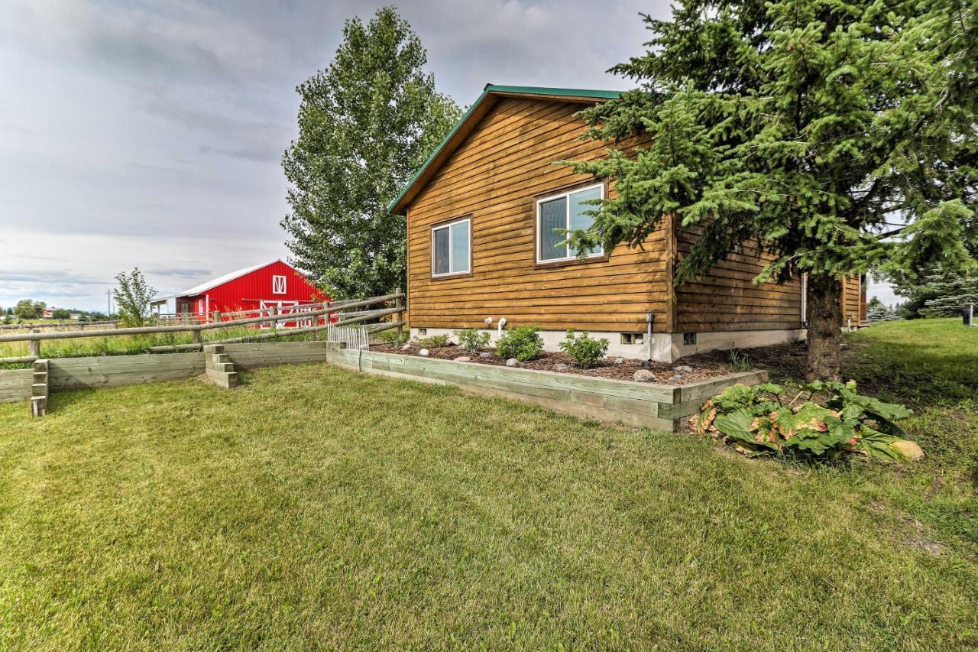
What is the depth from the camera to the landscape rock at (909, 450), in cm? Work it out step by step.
Opposite edges: (896, 439), (920, 459)
True size across the view ≈ 26.8 cm
Size in pixels = √((920 − 896)² + (459 − 439)²) = 31 px
Focal length ≈ 390 px
Distance from the camera = focal length × true size ÷ size in pixels = 390 × 26.8 ÷ 31 = 337.2 cm
